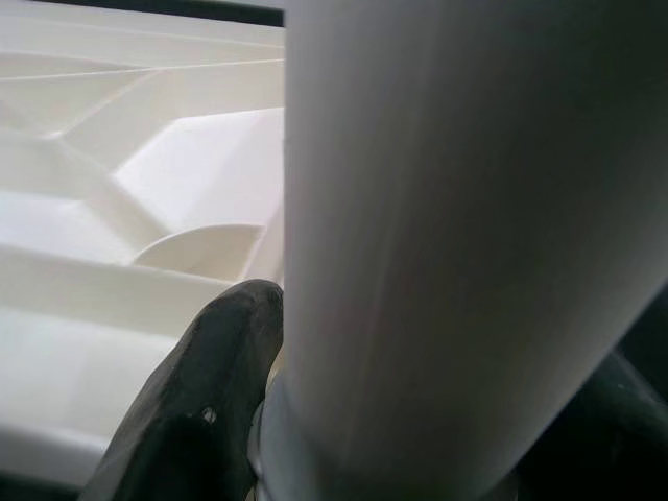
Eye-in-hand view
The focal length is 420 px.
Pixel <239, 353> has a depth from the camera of 6.4 cm.
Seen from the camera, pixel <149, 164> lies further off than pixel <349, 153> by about 17.6 cm.
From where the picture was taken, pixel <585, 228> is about 4.9 cm away.
